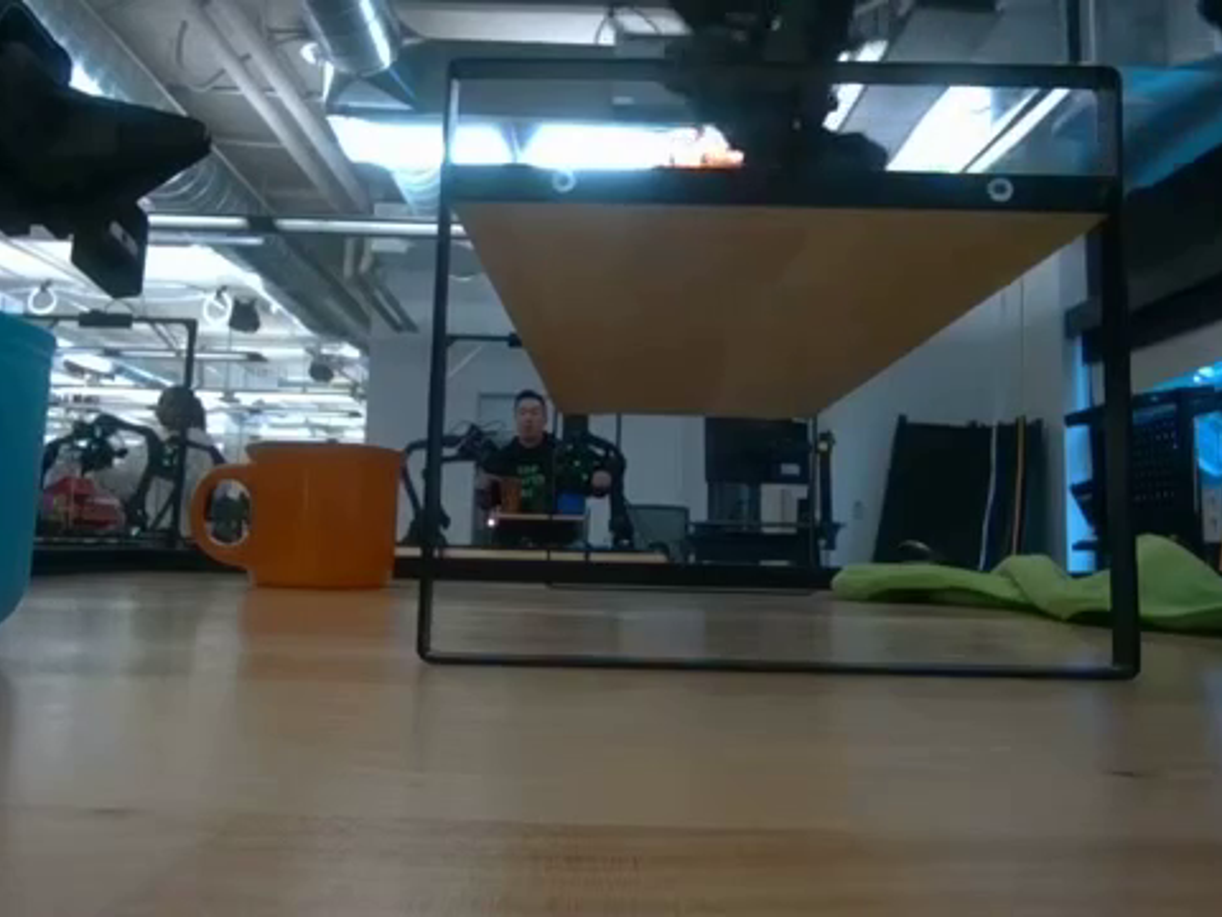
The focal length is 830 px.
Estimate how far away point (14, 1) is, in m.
0.397
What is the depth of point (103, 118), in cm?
37.6
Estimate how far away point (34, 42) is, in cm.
41.1
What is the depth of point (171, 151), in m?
0.385
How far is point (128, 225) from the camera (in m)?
0.477
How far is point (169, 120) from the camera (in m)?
0.383
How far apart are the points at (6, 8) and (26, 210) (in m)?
0.092
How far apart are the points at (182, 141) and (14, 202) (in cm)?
9.1
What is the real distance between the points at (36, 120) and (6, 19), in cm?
7.1
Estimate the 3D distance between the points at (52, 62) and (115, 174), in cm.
9.2
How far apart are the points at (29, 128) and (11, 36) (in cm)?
7.5
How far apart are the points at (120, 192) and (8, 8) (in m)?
0.103
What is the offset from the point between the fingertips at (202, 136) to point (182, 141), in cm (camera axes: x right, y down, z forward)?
-0.5, 0.6, -0.9
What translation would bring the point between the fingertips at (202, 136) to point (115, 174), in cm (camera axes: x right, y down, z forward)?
-4.1, 1.8, 0.1
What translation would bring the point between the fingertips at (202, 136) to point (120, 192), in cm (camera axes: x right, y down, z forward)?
-3.9, 2.6, 0.1
